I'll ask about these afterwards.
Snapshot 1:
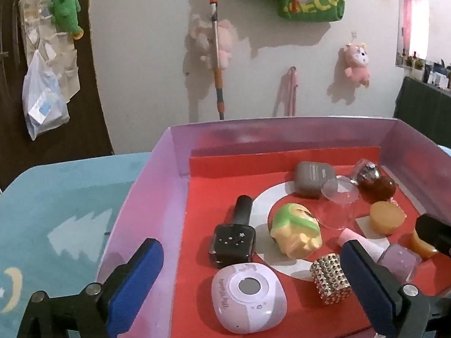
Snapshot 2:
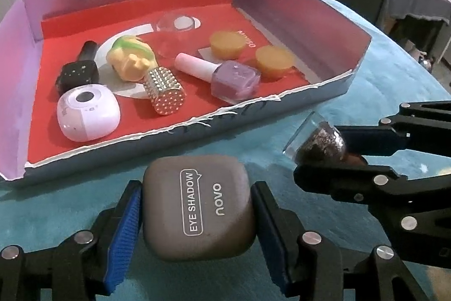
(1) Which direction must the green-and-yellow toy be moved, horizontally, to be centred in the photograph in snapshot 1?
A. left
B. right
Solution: A.
